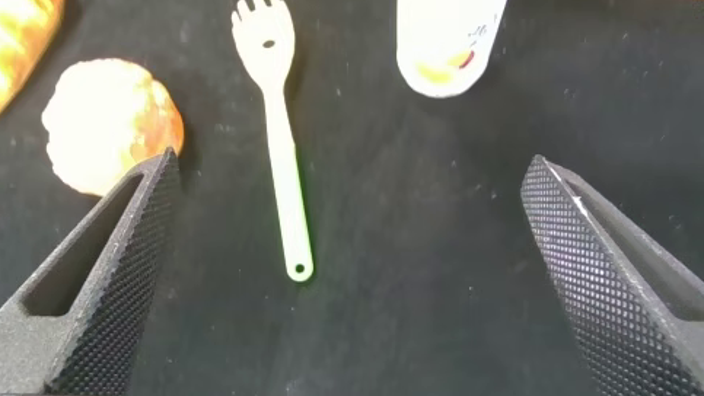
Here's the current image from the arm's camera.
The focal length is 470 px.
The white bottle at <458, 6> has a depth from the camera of 0.199 meters.
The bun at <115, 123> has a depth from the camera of 0.239 meters.
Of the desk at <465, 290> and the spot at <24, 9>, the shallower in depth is the desk at <465, 290>.
